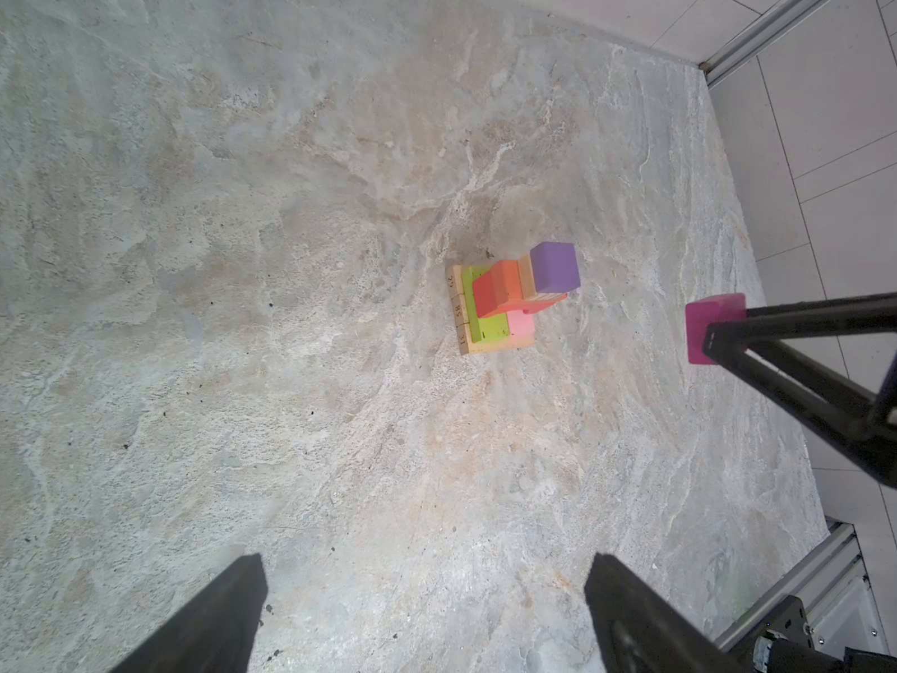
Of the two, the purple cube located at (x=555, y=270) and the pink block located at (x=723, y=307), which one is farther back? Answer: the purple cube
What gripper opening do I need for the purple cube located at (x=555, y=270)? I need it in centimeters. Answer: 3.4 cm
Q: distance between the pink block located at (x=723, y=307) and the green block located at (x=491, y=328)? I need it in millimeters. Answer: 164 mm
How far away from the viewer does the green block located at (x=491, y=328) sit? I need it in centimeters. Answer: 32.6 cm
